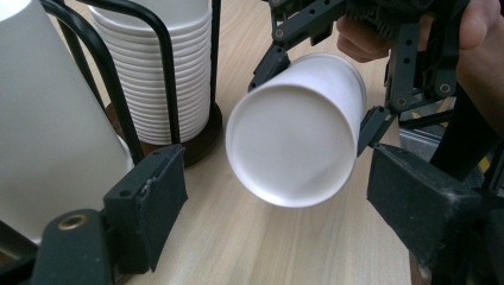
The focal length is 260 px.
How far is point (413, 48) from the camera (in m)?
0.139
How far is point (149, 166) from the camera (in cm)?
7.9
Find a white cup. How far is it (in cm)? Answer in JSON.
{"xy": [295, 122], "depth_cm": 10.2}
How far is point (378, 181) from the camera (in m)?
0.088
